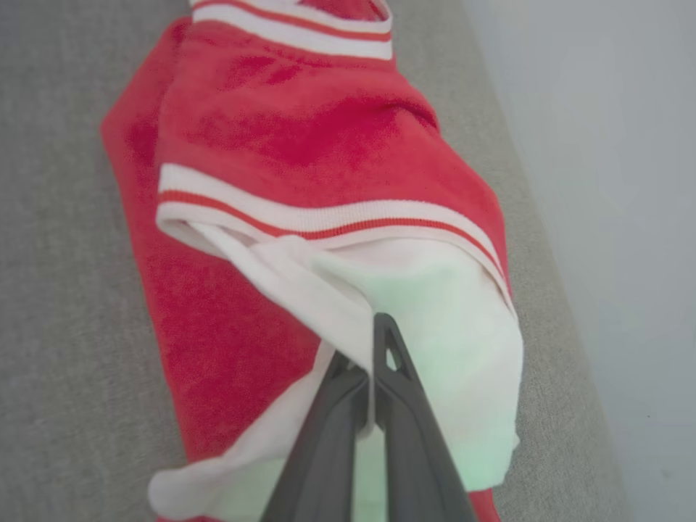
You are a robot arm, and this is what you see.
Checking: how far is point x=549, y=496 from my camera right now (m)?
0.197
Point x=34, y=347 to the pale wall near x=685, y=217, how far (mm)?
400
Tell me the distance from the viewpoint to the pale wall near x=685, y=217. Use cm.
26.2
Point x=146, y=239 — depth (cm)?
13.0
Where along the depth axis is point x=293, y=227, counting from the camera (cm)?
11.2
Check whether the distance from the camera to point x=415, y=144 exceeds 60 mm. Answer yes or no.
Yes
